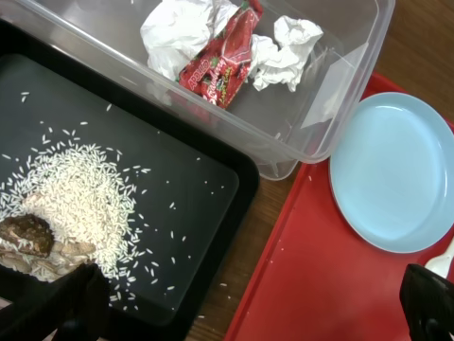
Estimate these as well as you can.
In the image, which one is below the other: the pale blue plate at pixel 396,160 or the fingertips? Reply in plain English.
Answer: The fingertips appear below the pale blue plate at pixel 396,160 in the image.
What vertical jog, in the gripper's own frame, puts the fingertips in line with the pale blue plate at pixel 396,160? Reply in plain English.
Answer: The gripper should go 3.1 inches down.
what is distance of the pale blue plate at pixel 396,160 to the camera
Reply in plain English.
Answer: Roughly 14.6 inches from the viewpoint.
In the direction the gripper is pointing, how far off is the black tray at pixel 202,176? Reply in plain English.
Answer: 8.0 inches forward.
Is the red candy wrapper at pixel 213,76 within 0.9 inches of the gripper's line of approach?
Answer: No.
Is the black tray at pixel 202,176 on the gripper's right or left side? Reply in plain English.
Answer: Left, that's it.
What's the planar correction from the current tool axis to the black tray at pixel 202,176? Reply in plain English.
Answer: Aligning the claw with the black tray at pixel 202,176 in the gripper frame takes 2.1 inches left and 2.7 inches down.
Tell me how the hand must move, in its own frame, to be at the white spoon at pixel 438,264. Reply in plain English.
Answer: The gripper should go 8.5 inches right, 7.3 inches down and 8.1 inches forward.
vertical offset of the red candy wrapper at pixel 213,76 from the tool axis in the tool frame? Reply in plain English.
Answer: The gripper should go 0.9 inches up.
